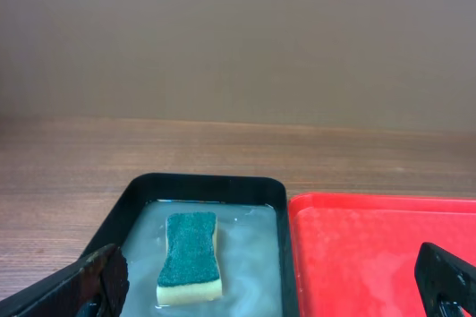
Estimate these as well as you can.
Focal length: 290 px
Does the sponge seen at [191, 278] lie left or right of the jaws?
left

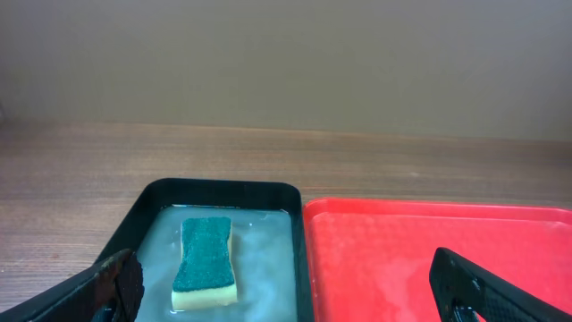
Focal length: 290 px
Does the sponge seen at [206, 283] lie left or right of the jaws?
left

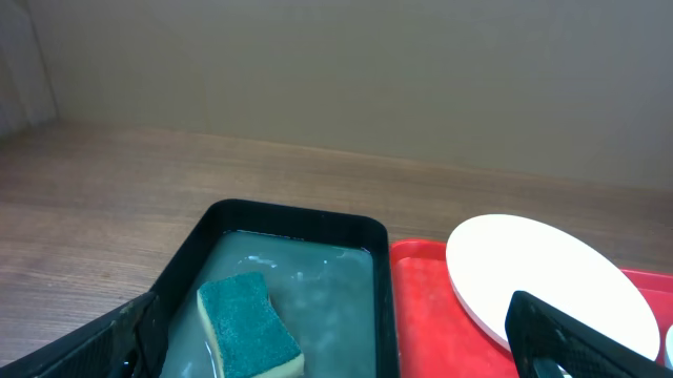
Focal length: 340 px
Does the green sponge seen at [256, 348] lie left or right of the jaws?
left

